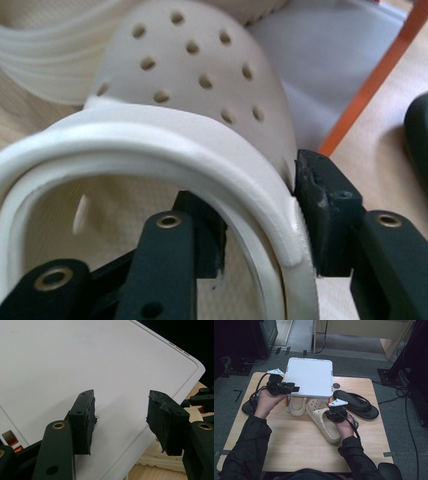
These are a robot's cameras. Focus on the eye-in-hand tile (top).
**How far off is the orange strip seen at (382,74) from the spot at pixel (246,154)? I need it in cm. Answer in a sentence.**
Taking depth into account, the spot at pixel (246,154) and the orange strip seen at (382,74) are 9.7 centimeters apart.

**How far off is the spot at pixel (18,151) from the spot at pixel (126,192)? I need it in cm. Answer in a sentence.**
Taking depth into account, the spot at pixel (126,192) and the spot at pixel (18,151) are 10.5 centimeters apart.

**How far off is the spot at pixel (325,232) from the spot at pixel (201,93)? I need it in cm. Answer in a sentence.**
Taking depth into account, the spot at pixel (201,93) and the spot at pixel (325,232) are 6.3 centimeters apart.

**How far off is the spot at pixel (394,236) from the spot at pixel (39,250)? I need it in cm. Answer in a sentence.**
Taking depth into account, the spot at pixel (39,250) and the spot at pixel (394,236) are 10.2 centimeters apart.

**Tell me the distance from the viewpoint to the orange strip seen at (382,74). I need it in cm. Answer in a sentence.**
The depth of the orange strip seen at (382,74) is 13.2 centimeters.

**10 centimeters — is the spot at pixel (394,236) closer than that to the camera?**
Yes

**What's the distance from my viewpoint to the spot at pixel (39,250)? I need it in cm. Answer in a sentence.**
The distance between the camera and the spot at pixel (39,250) comes out to 9.7 centimeters.

